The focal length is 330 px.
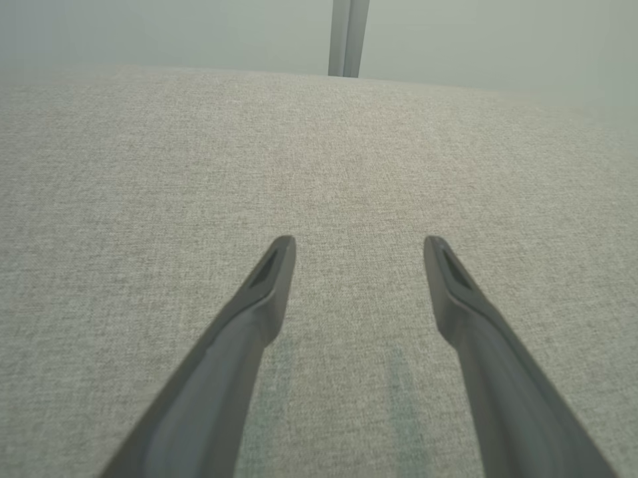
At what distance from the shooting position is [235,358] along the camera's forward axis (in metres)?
0.071

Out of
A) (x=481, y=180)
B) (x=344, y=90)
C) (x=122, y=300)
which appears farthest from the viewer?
(x=344, y=90)

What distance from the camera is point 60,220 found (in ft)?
0.573

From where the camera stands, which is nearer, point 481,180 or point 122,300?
point 122,300

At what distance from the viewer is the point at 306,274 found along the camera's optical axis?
16.1 cm

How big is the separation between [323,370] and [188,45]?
0.676 metres

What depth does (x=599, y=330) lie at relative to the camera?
150mm

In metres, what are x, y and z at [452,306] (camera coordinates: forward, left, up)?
(0.077, -0.033, -0.017)

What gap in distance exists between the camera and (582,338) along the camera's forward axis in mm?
147

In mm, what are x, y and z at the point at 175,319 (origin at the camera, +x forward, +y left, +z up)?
(144, 61, -34)

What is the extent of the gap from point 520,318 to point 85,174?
0.833 ft

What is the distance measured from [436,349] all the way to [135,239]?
0.506 feet

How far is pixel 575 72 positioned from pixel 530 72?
0.427 ft

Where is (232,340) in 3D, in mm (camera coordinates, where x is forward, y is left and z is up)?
(73, 18, -22)

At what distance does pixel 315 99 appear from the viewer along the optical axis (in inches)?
11.79

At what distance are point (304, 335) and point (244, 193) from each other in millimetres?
95

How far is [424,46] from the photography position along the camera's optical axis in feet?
2.149

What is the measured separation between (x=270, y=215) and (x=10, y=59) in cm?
72.8

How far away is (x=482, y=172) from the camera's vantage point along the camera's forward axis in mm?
229

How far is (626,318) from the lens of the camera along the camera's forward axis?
0.155 m

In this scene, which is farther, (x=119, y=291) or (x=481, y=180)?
(x=481, y=180)

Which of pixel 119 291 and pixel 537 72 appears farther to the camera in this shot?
pixel 537 72

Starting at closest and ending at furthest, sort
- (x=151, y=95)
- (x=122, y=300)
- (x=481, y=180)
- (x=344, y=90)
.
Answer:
(x=122, y=300) < (x=481, y=180) < (x=151, y=95) < (x=344, y=90)
